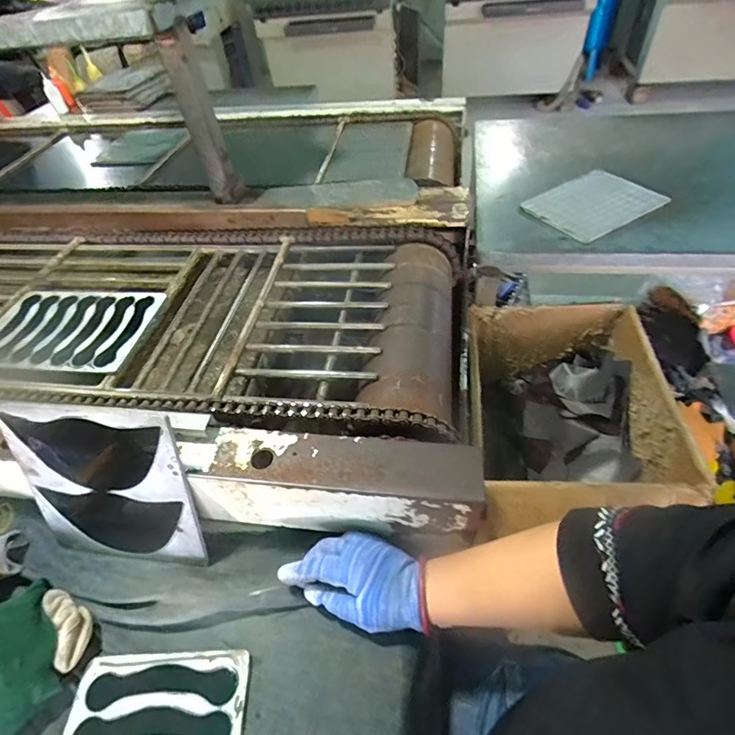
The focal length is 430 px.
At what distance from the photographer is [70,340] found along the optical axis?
619 millimetres

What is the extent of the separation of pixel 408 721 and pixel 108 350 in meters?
0.573

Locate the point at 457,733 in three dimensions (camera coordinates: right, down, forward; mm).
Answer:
(96, 393, 463)

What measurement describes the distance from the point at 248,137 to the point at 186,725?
3.744 ft

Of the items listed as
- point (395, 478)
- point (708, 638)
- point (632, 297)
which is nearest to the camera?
point (708, 638)

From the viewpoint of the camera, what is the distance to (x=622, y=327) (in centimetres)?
79.9

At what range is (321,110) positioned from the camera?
1163 millimetres

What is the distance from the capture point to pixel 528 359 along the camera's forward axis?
0.916m

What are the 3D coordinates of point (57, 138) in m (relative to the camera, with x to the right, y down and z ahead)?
(-0.892, -0.659, 1.241)

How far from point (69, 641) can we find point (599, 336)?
0.920 m

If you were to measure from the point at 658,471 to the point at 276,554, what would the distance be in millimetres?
572

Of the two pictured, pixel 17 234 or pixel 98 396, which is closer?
pixel 98 396

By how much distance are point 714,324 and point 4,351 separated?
5.022ft

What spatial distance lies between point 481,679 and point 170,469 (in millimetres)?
419

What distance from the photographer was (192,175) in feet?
3.108

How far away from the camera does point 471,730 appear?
0.455m

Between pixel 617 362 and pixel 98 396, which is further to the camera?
pixel 617 362

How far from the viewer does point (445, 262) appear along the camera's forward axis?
71.8 centimetres

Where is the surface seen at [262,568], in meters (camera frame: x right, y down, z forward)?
(-0.119, 0.228, 0.488)

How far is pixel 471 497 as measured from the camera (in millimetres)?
397

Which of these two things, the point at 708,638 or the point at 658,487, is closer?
the point at 708,638

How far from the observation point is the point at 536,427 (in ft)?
2.852

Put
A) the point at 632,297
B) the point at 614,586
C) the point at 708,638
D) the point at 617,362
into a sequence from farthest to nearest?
the point at 632,297, the point at 617,362, the point at 614,586, the point at 708,638
